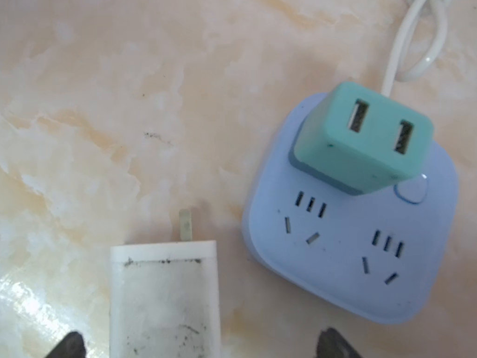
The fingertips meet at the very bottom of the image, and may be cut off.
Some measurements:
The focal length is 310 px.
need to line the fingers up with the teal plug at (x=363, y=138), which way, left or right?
Right!
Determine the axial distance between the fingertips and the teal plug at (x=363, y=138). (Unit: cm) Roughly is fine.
5 cm or so.
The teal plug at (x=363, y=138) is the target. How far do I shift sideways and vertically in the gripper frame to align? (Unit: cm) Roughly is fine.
Move 6 cm to the right and 5 cm up.
